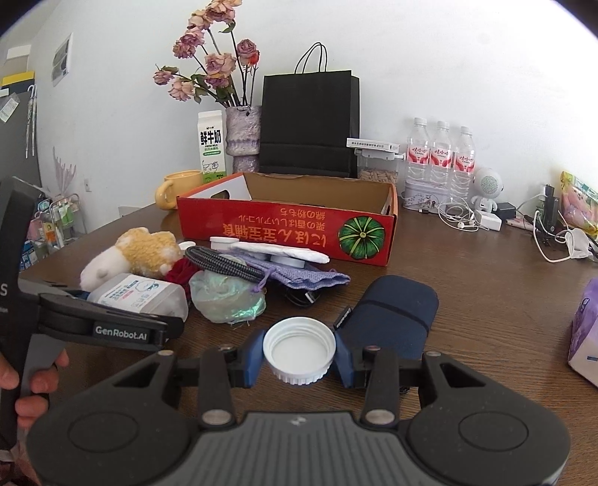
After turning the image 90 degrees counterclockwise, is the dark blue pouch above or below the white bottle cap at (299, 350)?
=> Above.
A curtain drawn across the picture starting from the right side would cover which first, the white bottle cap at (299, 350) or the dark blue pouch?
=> The dark blue pouch.
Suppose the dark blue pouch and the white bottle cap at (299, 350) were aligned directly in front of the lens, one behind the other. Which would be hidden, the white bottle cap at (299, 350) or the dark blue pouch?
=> The dark blue pouch.
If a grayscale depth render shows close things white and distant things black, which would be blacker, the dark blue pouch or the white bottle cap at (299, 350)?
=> The dark blue pouch.
